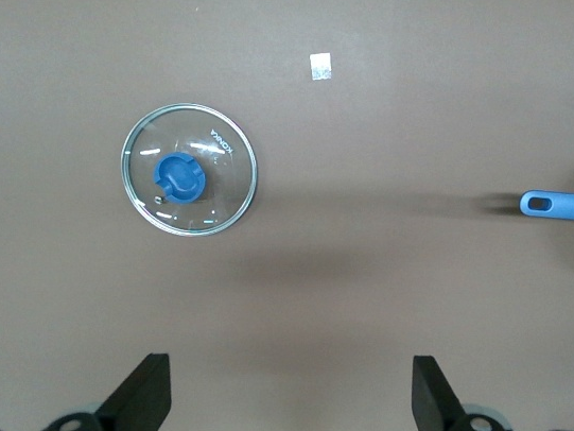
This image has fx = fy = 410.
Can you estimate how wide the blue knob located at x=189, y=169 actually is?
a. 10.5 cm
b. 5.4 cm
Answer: b
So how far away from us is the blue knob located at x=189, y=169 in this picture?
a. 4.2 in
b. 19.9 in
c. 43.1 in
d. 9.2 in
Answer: b
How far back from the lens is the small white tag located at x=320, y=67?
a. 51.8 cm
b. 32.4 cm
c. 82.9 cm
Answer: a
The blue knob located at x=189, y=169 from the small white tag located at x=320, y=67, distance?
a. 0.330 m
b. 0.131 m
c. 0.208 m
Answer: c
